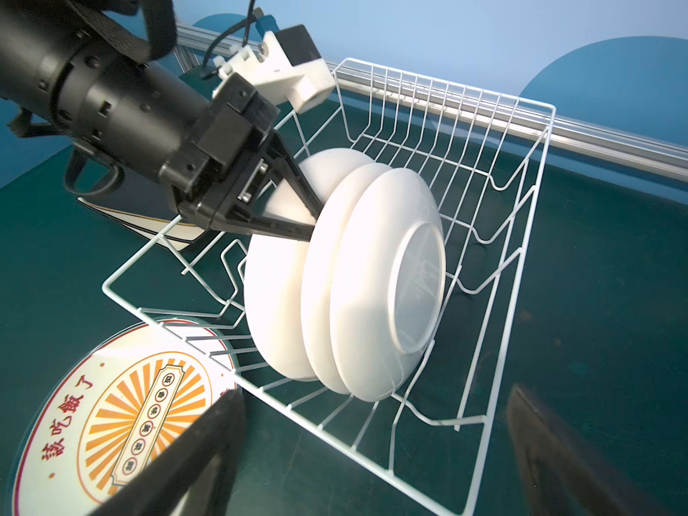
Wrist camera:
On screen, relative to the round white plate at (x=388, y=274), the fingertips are lower.
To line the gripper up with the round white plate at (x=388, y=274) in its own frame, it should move 1.7 cm right and 3.5 cm down.
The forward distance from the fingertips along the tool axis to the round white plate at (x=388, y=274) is 12.0 cm.
